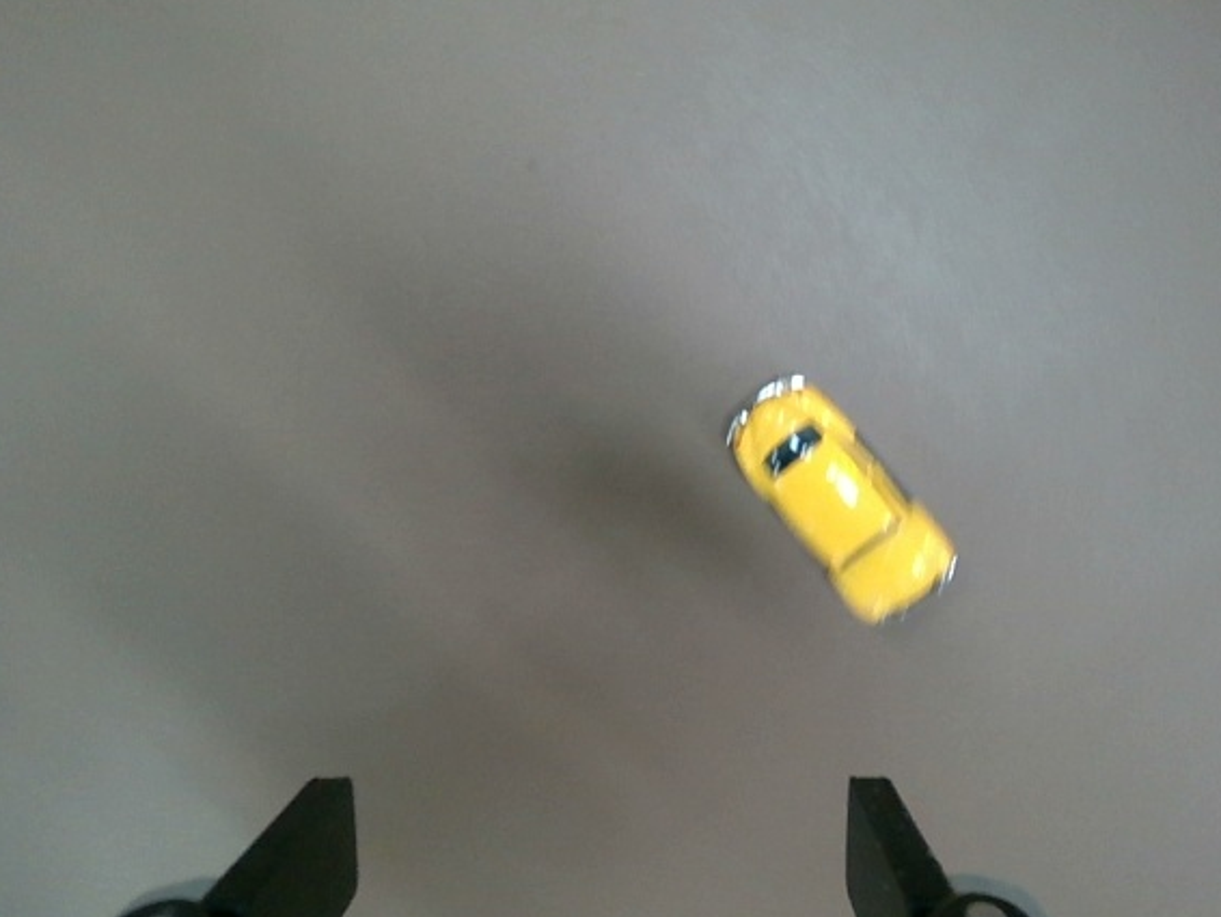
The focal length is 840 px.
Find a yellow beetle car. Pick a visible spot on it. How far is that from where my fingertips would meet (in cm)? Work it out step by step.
Where the fingertips would meet: pixel (603, 793), depth ≈ 16.4 cm
Yellow beetle car: pixel (887, 555), depth ≈ 31.8 cm
Forward = object depth - fingertip depth = 31.8 - 16.4 = 15.4 cm
Right of the fingertips ≈ 9.8 cm
Down from the fingertips ≈ -3.3 cm
Total distance = √(forward² + right² + down²) = √(15.4² + 9.8² + (-3.3)²) = 18.5 cm
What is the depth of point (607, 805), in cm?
41.4
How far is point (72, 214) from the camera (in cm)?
37.6
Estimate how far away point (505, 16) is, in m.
0.338
